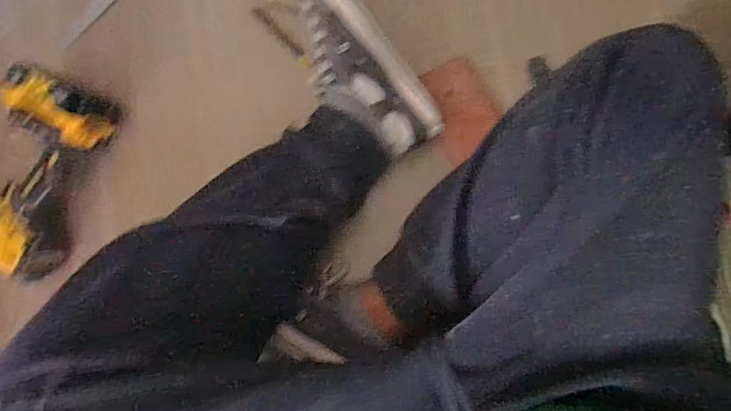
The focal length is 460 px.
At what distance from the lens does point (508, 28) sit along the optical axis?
0.60m

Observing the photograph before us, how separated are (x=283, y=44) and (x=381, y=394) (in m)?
0.46

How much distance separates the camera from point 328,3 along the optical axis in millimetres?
532

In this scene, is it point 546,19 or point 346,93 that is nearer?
point 346,93

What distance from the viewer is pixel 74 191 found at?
24.00 inches

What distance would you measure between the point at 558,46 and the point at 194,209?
1.598 ft

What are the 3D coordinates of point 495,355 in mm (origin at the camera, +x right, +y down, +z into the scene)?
(115, 132, 403)

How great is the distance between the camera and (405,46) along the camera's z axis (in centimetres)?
61.3

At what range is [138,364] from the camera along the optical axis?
15.33 inches

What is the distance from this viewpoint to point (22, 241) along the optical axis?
0.58 meters

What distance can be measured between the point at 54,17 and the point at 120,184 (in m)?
0.29

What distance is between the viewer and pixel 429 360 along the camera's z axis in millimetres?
419

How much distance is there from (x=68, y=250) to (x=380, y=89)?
459 mm

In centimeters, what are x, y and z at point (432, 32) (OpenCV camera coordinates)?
(9.0, -23.4, 61.5)

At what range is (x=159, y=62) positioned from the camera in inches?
24.76

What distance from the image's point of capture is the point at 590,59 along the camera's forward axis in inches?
17.09

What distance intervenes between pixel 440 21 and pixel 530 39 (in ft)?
0.40

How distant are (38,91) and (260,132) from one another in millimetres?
259

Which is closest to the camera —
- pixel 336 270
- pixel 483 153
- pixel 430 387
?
pixel 430 387

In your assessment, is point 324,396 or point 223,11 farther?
point 223,11

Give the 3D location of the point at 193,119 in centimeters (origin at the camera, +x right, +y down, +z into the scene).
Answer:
(-23.3, -11.8, 62.7)

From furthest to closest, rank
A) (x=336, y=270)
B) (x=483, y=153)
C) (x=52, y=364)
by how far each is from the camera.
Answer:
(x=336, y=270)
(x=483, y=153)
(x=52, y=364)

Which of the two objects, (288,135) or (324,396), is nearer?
(324,396)
